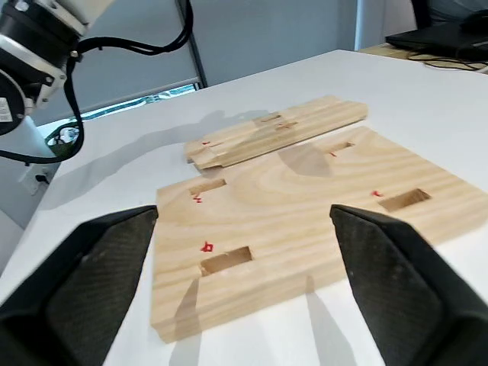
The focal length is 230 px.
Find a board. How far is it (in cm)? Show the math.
Location: (246, 242)
Endpoints: (154, 270), (436, 166)
Size in the image = sqrt((436 - 154)^2 + (270 - 166)^2) = 301 px
True size ≈ 23.5 cm
Distance from the camera = focal length * true size / size in the image = 230 * 23.5 / 301 = 18.0 cm
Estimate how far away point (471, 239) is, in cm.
16.3
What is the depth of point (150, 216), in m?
0.094
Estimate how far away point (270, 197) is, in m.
0.199
